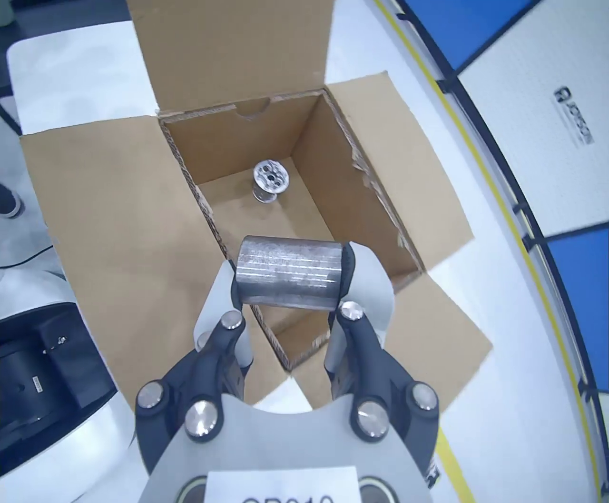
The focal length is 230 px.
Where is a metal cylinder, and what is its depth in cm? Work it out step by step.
Location: (278, 271)
Opposite edges: (236, 269), (340, 276)
Apparent span = √((340 - 236)² + (276 - 269)²) = 104 px
True span ≈ 4.9 cm
Depth = focal length × true span / apparent span = 230 × 4.9 / 104 = 10.8 cm
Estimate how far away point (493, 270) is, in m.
1.542
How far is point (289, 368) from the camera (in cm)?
22.9
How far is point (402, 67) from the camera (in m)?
1.704
